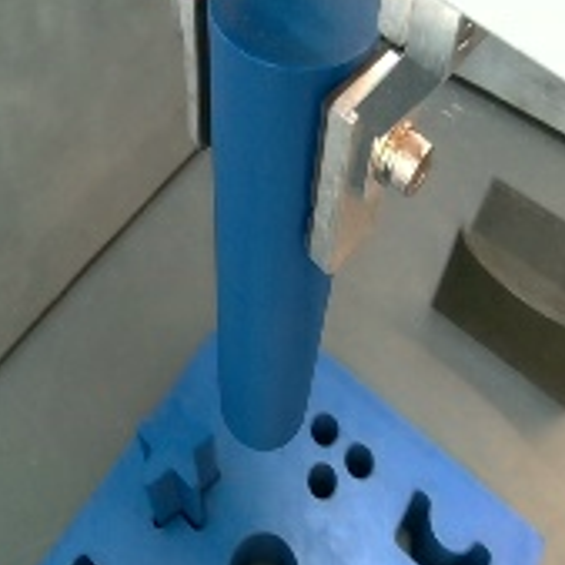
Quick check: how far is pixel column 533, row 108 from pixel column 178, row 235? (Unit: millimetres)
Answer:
~382mm
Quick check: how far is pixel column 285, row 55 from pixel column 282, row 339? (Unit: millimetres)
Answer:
~83mm
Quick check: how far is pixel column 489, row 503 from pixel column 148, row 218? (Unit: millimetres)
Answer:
~332mm
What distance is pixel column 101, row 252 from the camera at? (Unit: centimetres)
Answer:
~46.6cm
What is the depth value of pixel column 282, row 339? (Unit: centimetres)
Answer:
~18.2cm
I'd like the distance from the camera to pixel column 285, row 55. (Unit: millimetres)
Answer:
~118mm
